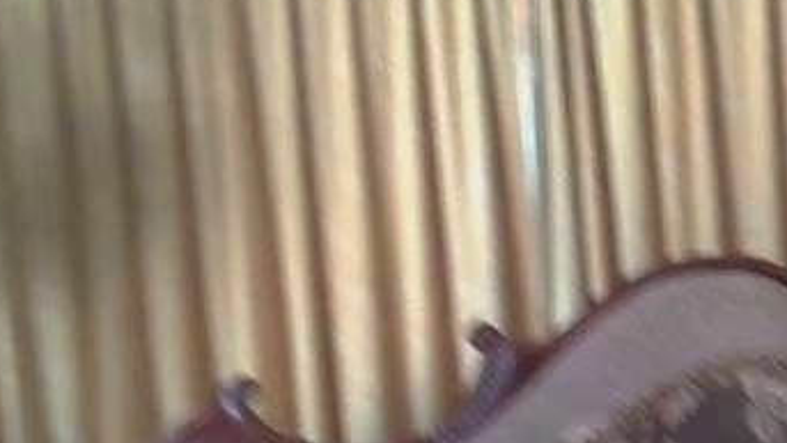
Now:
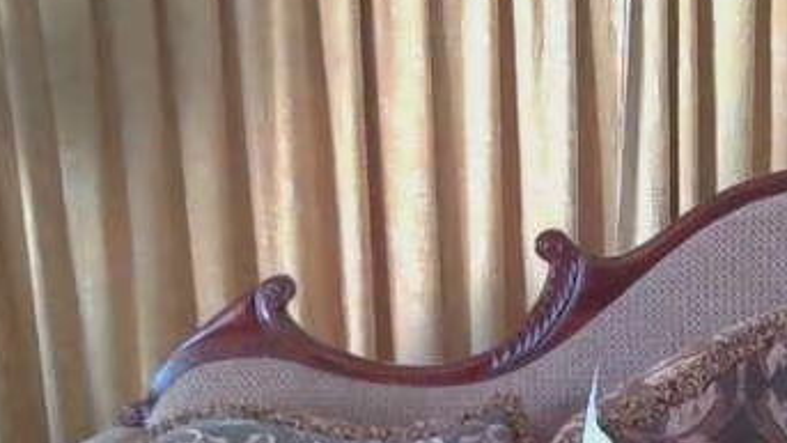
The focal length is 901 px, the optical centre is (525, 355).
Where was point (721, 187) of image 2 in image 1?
[626, 278]
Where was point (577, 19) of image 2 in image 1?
[492, 146]
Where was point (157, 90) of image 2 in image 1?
[122, 224]
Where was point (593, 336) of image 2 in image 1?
[522, 411]
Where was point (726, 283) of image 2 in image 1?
[631, 357]
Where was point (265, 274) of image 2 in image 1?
[227, 379]
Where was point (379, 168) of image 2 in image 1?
[326, 282]
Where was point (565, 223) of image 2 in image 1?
[494, 319]
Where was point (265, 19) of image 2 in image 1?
[219, 158]
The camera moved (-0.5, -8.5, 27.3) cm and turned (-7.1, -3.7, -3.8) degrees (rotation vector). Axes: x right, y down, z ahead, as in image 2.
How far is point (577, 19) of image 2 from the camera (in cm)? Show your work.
In image 1: (492, 146)
Lens distortion: small
With the camera's turn undone = (492, 146) rotated by (7.1, 3.7, 3.8) degrees = (568, 24)
Parallax in x = 568 − 577 = -9 px, too small to triangulate
Depth by eye ≈ 216.0 cm
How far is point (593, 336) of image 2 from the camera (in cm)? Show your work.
In image 1: (522, 411)
Lens distortion: small
With the camera's turn undone = (522, 411) rotated by (7.1, 3.7, 3.8) degrees = (580, 301)
Parallax in y = 301 − 336 = -35 px
Pixels from centre = 301 − 355 = -54 px
Depth = (focal length × move down − pixels from centre × move ahead) ÷ parallax = (901 × (-8.5) − (-54) × 27.3) ÷ (-35) = (-7658.5 − (-1474.2)) ÷ (-35) = -6184.3 ÷ (-35) = 176.7 cm
